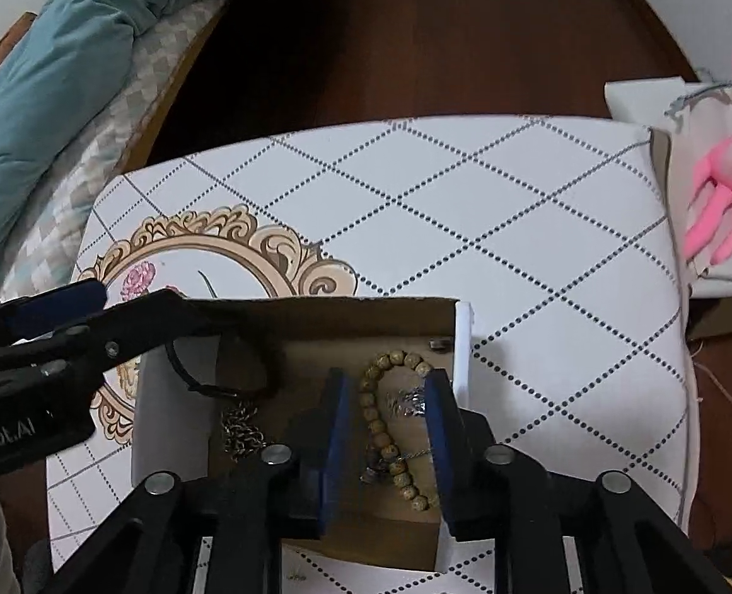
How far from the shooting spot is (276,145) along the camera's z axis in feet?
1.02

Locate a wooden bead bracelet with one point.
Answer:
(383, 424)

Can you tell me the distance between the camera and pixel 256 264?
0.919 ft

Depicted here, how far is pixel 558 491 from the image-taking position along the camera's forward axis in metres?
0.07

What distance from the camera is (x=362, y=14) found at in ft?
3.31

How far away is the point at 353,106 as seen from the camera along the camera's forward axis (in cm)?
89.3

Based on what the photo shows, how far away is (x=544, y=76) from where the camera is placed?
2.523 ft

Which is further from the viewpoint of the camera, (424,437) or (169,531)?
(424,437)

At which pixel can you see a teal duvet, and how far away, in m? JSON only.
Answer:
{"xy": [137, 11], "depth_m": 0.418}

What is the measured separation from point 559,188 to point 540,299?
80 millimetres

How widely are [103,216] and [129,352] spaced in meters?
0.35

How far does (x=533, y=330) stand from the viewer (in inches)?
8.34

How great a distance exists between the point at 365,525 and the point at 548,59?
104.8 cm

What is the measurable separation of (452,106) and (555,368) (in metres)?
0.79

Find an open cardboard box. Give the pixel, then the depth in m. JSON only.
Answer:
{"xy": [326, 317], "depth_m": 0.204}

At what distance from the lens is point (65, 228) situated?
15.11 inches

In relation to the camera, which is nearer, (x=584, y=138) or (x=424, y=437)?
(x=424, y=437)

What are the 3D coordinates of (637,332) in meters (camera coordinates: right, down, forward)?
(0.161, 0.023, 0.191)

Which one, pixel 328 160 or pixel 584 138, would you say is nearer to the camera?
pixel 584 138

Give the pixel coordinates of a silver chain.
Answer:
[244,430]

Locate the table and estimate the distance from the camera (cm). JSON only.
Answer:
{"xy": [515, 232], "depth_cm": 23.2}

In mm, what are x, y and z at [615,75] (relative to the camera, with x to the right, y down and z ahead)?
(626, -557, 716)
